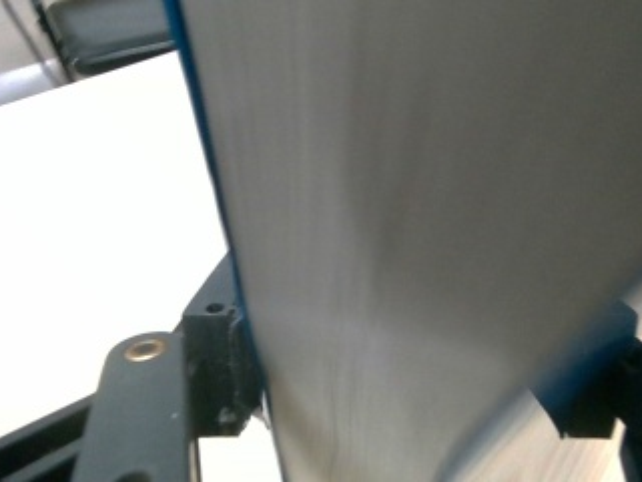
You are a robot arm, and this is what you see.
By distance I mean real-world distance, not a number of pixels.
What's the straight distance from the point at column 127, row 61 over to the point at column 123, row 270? Close to 996 millimetres.
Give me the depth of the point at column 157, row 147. Around 398 millimetres.
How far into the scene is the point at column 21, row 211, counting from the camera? Somewhere near 343 millimetres.
